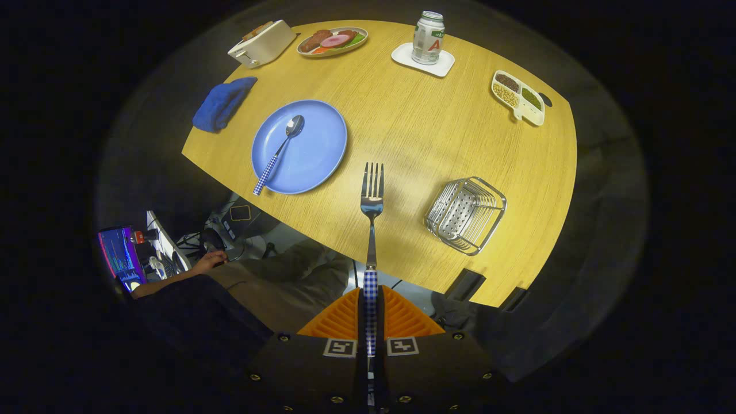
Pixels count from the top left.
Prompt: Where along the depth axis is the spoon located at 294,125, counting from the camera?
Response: The spoon located at 294,125 sits about 31.1 cm away.

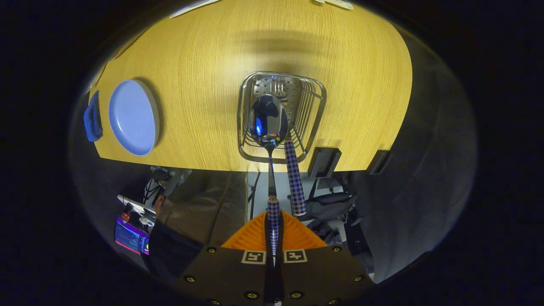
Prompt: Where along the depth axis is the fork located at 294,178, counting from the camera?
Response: The fork located at 294,178 sits about 14.5 cm away.

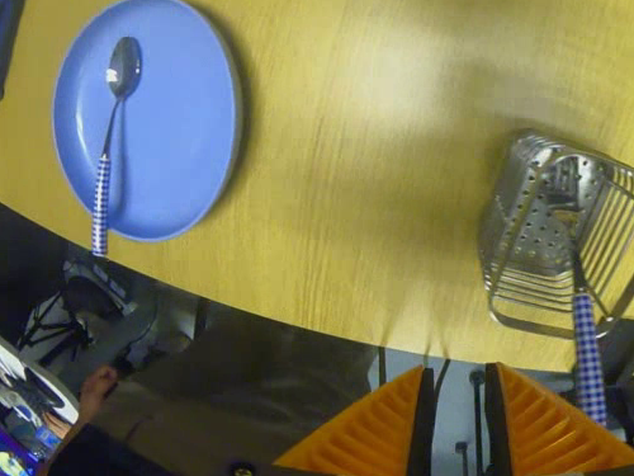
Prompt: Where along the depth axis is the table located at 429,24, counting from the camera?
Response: The table located at 429,24 sits about 23.6 cm away.

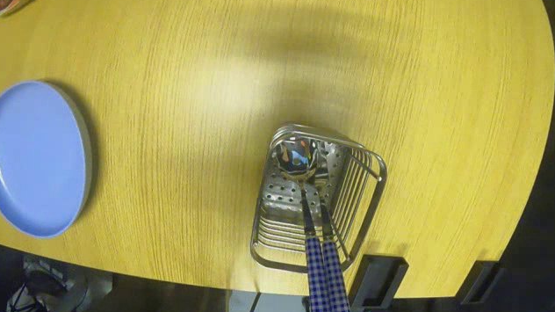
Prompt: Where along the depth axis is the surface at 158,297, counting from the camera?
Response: The surface at 158,297 sits about 51.0 cm away.

